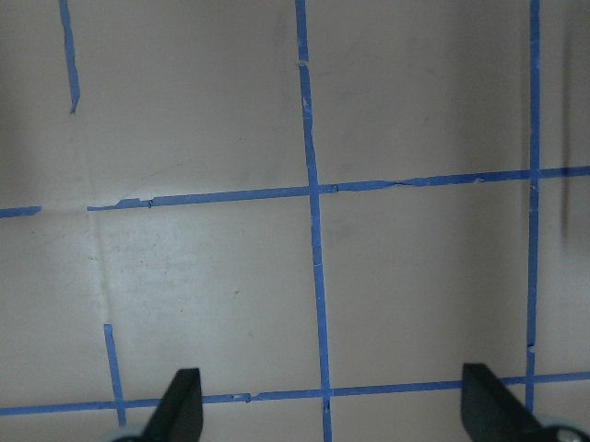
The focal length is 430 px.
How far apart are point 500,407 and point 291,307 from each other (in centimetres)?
38.2

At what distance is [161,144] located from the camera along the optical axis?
1.516 ft

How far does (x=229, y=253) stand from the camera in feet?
1.578

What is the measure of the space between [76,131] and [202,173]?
142 mm

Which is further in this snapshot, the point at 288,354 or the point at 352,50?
the point at 288,354

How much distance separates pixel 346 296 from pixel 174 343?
206 mm

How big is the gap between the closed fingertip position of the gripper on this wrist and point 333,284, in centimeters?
32.7

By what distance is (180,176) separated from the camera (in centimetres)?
46.8

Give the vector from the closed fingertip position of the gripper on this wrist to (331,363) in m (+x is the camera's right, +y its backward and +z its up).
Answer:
(0.028, -0.340, -0.109)

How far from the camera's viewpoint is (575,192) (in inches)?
18.35

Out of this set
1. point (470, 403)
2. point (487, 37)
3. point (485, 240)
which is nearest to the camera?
point (470, 403)

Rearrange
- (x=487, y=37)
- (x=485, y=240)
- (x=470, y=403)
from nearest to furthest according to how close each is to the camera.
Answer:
(x=470, y=403)
(x=487, y=37)
(x=485, y=240)

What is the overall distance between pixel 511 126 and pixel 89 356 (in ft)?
1.772

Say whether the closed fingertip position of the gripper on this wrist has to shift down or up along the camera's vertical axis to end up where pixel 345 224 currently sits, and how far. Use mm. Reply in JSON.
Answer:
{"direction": "up", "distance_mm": 54}

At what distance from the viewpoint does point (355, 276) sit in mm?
484

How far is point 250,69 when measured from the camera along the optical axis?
1.473 feet

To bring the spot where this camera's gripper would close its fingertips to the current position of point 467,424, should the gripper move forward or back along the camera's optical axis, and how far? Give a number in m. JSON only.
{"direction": "back", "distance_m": 0.021}

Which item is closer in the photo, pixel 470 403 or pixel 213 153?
pixel 470 403

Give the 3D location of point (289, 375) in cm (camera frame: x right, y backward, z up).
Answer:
(-0.8, -50.4, -18.1)

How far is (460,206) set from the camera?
18.50 inches

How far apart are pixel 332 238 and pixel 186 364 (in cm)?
22.6

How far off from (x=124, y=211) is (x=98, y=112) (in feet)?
0.356

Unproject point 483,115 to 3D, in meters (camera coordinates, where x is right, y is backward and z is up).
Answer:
(0.198, -0.454, 0.112)

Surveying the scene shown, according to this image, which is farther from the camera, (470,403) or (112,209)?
(112,209)

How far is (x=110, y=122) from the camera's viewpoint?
1.506ft

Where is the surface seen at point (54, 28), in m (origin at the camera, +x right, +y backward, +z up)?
(-0.252, -0.444, 0.202)

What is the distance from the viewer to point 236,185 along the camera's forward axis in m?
0.469
